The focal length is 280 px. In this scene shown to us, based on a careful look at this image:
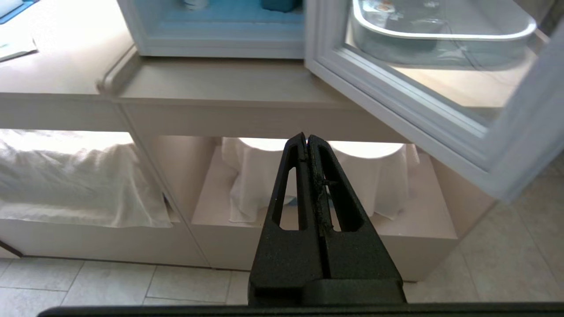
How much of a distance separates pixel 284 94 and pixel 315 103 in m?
0.056

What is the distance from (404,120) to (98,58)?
2.025 ft

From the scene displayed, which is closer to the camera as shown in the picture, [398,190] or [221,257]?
[398,190]

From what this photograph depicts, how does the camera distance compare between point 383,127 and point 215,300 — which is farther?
point 215,300

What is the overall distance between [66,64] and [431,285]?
1350 millimetres

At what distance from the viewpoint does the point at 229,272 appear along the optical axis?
117.1cm

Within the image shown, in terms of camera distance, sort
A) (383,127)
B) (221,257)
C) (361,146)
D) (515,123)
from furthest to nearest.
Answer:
(221,257), (361,146), (383,127), (515,123)

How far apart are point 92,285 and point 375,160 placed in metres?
1.209

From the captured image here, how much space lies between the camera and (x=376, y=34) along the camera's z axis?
54.8 cm

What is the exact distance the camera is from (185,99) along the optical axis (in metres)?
0.505

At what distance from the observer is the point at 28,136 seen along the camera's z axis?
897 mm

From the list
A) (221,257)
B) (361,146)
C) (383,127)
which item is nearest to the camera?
(383,127)

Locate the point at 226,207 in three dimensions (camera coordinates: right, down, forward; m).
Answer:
(-0.179, 0.154, 0.924)

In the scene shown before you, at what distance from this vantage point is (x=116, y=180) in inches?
34.17

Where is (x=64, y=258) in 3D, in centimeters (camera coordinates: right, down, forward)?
(-94.0, 42.6, 123.1)

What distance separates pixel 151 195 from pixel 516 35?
0.962 m

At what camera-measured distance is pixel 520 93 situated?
0.269 m

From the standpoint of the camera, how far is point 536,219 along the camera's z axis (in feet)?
4.145

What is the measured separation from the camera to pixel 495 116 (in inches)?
12.01

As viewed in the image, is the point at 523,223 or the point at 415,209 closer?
the point at 415,209

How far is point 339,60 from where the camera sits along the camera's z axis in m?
0.451

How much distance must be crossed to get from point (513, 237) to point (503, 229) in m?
0.046

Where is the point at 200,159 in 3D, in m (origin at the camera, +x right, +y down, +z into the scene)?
(-0.266, -0.002, 0.937)
